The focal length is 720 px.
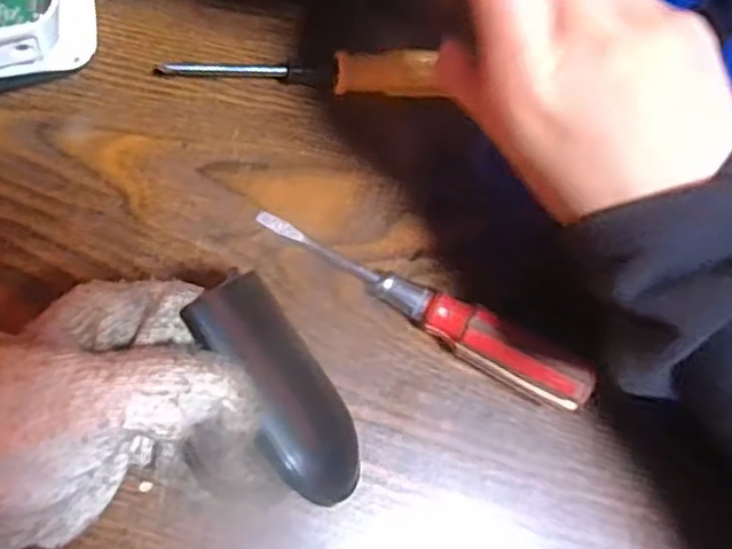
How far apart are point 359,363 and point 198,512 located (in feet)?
0.279

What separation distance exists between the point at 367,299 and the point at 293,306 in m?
0.031

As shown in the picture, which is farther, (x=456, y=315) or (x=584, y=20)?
(x=456, y=315)

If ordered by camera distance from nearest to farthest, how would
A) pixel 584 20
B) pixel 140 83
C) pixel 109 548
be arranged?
1. pixel 584 20
2. pixel 109 548
3. pixel 140 83

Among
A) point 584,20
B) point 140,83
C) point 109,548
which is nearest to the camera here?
point 584,20

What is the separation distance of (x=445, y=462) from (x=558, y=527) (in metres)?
0.047

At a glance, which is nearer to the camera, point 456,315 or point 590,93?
point 590,93

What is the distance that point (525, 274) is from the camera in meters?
0.334

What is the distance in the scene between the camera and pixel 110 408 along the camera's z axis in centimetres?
21.1

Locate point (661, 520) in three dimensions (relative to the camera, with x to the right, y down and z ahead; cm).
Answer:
(10.7, 8.9, 32.4)

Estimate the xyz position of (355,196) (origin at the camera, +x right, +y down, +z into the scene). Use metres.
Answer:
(-0.006, -0.036, 0.329)

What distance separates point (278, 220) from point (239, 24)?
0.328 feet

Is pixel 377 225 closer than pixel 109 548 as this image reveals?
No

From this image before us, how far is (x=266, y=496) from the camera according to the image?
296mm

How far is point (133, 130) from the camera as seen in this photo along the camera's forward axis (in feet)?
1.023

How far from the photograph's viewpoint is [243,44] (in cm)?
33.1

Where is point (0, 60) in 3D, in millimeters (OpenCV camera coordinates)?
(-150, -87, 267)

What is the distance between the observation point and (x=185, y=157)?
0.315 m

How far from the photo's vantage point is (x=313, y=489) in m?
0.256

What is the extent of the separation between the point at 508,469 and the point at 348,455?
8.3 cm

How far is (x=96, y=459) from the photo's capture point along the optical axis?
0.215 meters

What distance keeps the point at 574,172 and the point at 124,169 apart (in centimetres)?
18.7

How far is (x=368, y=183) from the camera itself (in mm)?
332
